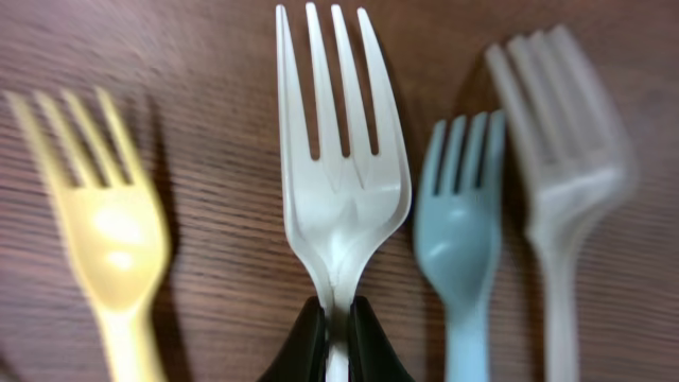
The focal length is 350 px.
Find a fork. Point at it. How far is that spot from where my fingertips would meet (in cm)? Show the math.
Where the fingertips would meet: at (337, 314), depth ≈ 9.5 cm
Fork: at (107, 203), depth ≈ 8.8 cm
Ahead = object depth - fingertip depth = 8.8 - 9.5 = -0.7 cm
Right of the fingertips ≈ -5.9 cm
Down from the fingertips ≈ -3.1 cm
Straight-line distance = √(ahead² + right² + down²) = √((-0.7)² + (-5.9)² + (-3.1)²) = 6.7 cm
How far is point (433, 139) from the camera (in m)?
0.10
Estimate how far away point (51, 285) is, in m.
0.10
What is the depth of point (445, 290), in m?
0.10
